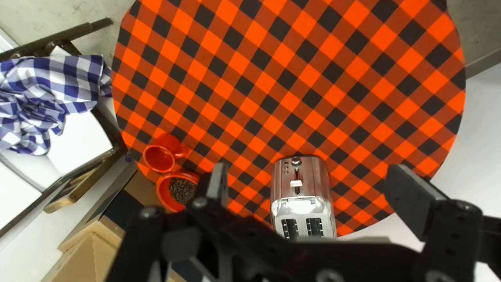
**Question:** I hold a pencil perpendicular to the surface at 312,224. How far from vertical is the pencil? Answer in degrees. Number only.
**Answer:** 6

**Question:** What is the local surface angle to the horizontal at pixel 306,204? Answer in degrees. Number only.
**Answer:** 38

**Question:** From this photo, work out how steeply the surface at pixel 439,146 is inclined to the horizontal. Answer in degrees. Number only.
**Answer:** 0

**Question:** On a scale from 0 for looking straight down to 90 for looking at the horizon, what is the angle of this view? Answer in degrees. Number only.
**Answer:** 32

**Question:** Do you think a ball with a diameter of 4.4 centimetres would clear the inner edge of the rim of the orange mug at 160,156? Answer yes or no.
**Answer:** Yes

